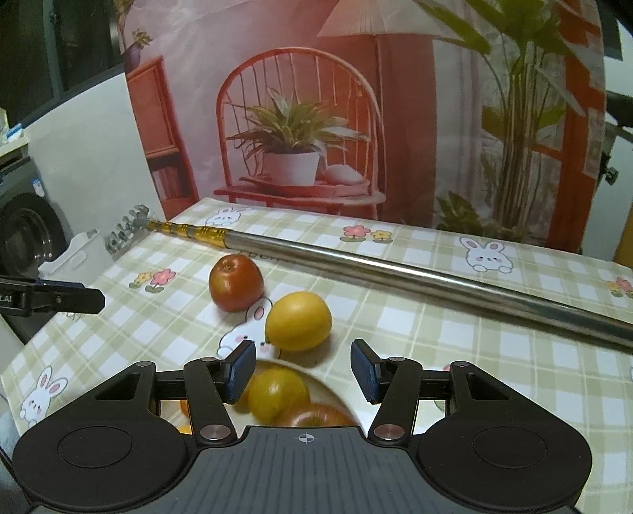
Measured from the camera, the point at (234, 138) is 67 cm away.
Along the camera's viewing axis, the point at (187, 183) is 81 cm out.
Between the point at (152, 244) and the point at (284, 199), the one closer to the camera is the point at (152, 244).
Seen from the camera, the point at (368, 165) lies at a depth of 60 cm.
